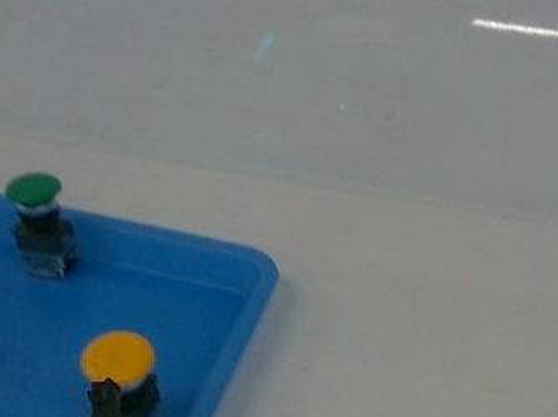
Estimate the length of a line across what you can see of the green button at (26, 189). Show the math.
Actual size ≈ 3.7 cm
Edges: (7, 189), (60, 189)
Size in the image = 60 - 7 = 53 px
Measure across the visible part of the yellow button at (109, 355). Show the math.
Actual size ≈ 3.8 cm
Edges: (85, 349), (152, 367)
Size in the image = sqrt((152 - 85)^2 + (367 - 349)^2) = 69 px
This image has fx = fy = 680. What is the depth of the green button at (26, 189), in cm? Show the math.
Depth = focal length * actual size / size in the image = 680 * 3.7 / 53 = 47.5 cm
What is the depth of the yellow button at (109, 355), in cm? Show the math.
Depth = focal length * actual size / size in the image = 680 * 3.8 / 69 = 37.4 cm
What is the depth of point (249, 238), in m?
0.58
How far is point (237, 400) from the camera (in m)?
0.44
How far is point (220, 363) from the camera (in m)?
0.42
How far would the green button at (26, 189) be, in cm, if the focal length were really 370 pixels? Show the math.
Depth = focal length * actual size / size in the image = 370 * 3.7 / 53 = 25.8 cm
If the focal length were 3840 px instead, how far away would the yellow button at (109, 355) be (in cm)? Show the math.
Depth = focal length * actual size / size in the image = 3840 * 3.8 / 69 = 211.5 cm
